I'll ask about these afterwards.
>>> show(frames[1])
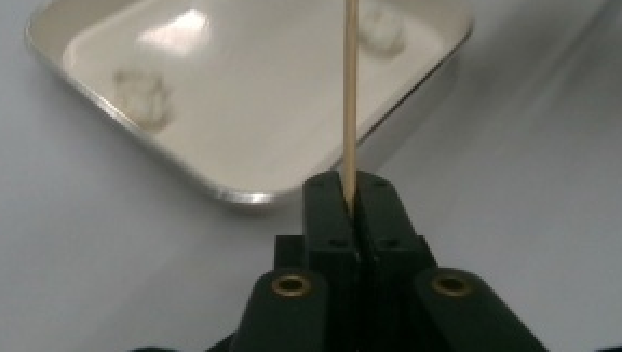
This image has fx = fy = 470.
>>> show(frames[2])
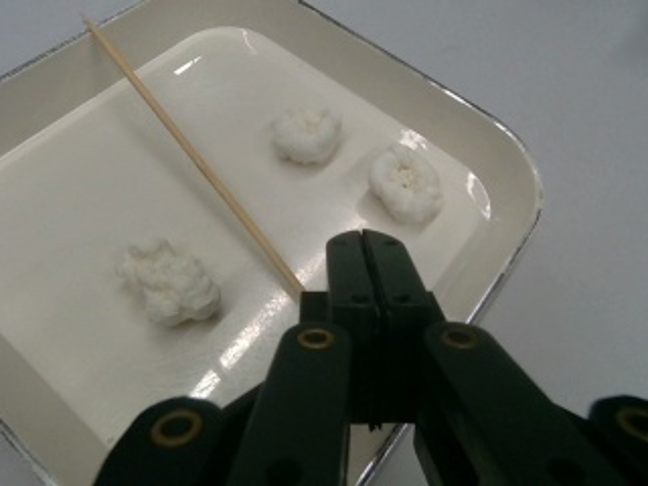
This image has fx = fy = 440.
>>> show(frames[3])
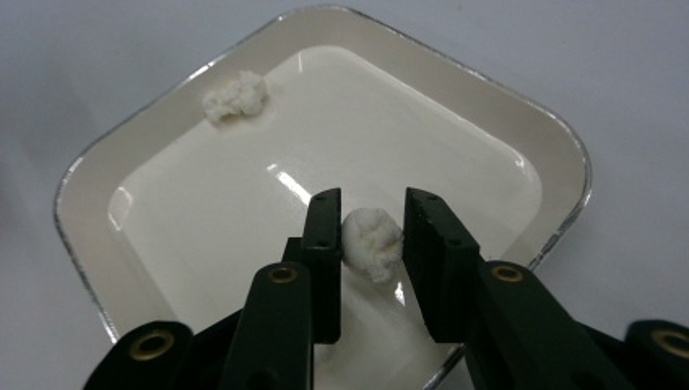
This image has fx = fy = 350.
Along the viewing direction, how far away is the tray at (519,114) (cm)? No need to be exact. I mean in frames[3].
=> 13 cm.
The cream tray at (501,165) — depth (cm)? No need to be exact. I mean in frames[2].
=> 14 cm.
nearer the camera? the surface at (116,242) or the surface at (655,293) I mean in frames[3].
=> The surface at (655,293).
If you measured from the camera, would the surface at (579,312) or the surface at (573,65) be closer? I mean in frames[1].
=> The surface at (579,312).
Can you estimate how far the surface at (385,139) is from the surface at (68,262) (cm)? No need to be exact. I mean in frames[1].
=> 12 cm.
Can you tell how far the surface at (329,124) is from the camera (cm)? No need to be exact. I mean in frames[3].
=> 15 cm.
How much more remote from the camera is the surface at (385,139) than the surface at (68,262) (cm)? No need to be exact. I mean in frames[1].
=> 4 cm.
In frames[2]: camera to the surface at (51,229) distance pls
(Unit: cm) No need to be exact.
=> 13 cm.
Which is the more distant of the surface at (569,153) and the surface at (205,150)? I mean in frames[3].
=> The surface at (205,150).
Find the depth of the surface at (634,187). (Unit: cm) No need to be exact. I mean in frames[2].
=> 16 cm.
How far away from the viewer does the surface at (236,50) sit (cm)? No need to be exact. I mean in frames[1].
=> 21 cm.
